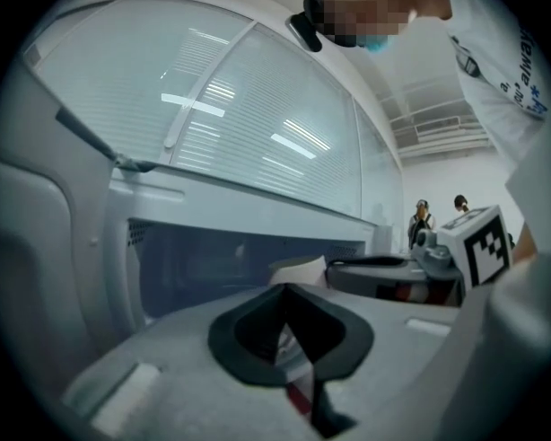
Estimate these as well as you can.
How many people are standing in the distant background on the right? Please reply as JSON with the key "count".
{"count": 2}
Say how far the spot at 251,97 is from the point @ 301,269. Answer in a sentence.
The actual distance between the spot at 251,97 and the point @ 301,269 is close to 0.708 meters.
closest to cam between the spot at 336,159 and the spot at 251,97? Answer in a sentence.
When the spot at 336,159 and the spot at 251,97 are compared by distance to the camera, the closer is the spot at 251,97.
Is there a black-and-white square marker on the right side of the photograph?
Yes, there is.
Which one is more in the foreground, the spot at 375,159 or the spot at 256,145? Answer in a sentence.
Between the spot at 375,159 and the spot at 256,145, the one closer to the camera is the spot at 256,145.
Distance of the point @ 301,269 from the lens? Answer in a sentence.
The distance between the lens and the point @ 301,269 is 0.136 meters.
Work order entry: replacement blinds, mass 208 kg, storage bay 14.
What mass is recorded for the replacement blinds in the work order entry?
The recorded mass is 208 kg.
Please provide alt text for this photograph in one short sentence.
A wide-angle view from a gripper shows a pale indoor space with large glass panels and people nearby.
